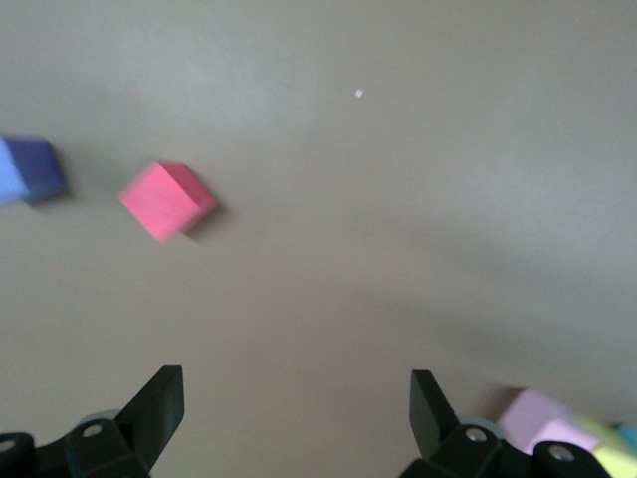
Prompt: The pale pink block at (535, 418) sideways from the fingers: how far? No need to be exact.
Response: Just about 26 centimeters to the right.

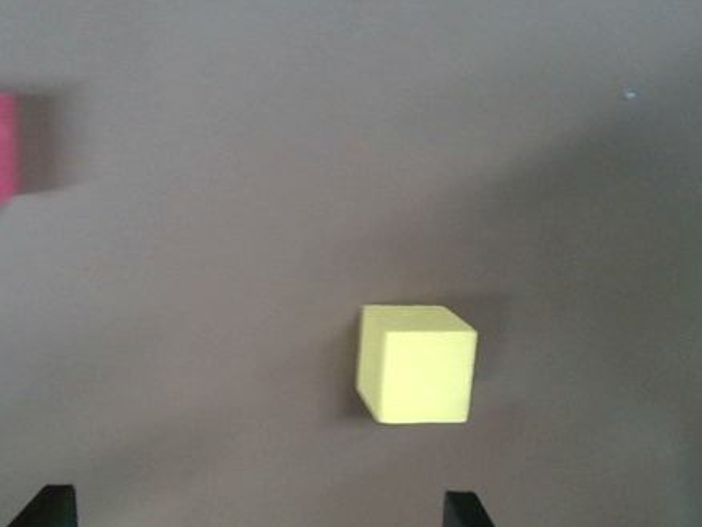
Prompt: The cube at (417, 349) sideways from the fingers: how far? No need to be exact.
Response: Just about 8 centimeters to the right.

